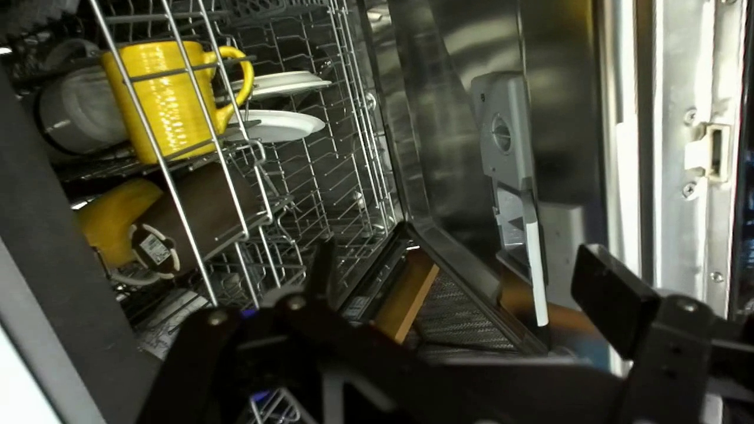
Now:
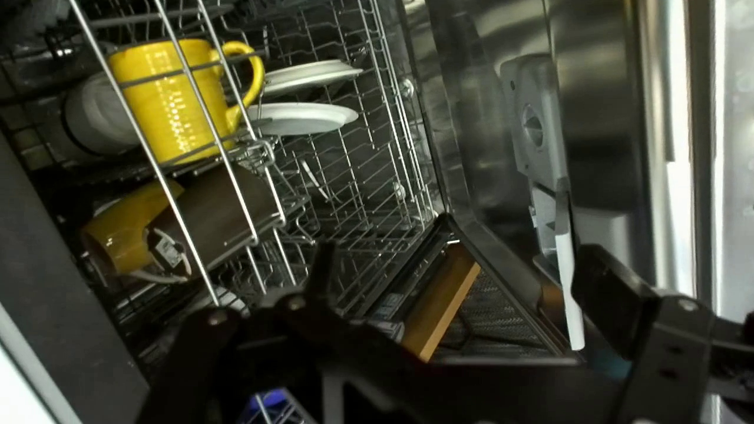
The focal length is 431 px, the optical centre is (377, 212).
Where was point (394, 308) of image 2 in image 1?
[361, 310]
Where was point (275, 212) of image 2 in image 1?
[261, 210]
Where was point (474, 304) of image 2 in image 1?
[427, 311]
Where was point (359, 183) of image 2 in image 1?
[322, 192]
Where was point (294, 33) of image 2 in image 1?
[260, 44]
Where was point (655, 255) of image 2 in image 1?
[609, 237]
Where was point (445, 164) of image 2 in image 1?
[405, 174]
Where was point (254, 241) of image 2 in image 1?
[245, 237]
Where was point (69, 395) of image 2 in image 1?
[85, 376]
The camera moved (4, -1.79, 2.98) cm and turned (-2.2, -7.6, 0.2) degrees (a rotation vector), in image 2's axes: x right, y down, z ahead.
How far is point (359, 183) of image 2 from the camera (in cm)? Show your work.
In image 1: (322, 192)
Lens distortion: small
Without the rotation = (322, 192) rotated by (2.2, 7.6, -0.2) degrees = (379, 176)
Shift in x = 379 - 359 = 20 px
Pixels from centre = 379 - 377 = 2 px
Depth = (focal length · move right - pixels from centre · move ahead) / shift = (431 · 4 - 2 · 2.98) / 20 = (1724 - 5.96) / 20 = 1718.04 / 20 = 85.9 cm
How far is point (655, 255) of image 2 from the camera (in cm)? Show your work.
In image 1: (609, 237)
Lens distortion: small
Without the rotation = (609, 237) rotated by (2.2, 7.6, -0.2) degrees = (689, 221)
Shift in x = 689 - 655 = 34 px
Pixels from centre = 689 - 377 = 312 px
Depth = (focal length · move right - pixels from centre · move ahead) / shift = (431 · 4 - 312 · 2.98) / 34 = (1724 - 929.76) / 34 = 794.24 / 34 = 23.4 cm
